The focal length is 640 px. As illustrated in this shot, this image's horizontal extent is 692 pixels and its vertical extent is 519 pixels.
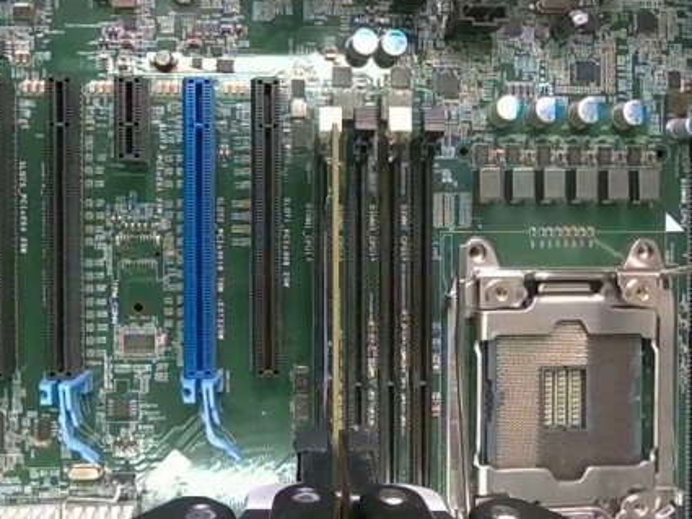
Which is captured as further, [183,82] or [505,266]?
[505,266]

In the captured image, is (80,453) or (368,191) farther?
(368,191)

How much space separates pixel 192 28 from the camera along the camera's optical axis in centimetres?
19.3

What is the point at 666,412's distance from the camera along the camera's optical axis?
0.218 meters

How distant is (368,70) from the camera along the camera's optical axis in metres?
0.201

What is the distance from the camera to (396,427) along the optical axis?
0.205 meters

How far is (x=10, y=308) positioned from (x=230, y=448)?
0.259 feet

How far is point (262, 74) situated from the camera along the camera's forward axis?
19.7cm

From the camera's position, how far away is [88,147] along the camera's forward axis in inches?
7.51

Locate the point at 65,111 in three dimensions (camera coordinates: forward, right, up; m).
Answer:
(0.182, -0.083, 0.044)

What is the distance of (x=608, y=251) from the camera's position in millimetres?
214

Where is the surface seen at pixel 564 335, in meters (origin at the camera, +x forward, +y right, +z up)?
(0.211, 0.069, -0.024)

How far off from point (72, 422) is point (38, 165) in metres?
0.078

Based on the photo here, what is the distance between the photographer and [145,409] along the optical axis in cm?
19.7

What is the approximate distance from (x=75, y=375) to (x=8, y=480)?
0.041 metres

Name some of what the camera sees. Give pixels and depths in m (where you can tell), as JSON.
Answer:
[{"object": "slim green ram stick", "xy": [336, 305]}, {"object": "silver processor socket", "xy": [565, 392], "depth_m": 0.212}, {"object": "green motherboard", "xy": [155, 46], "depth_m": 0.192}]
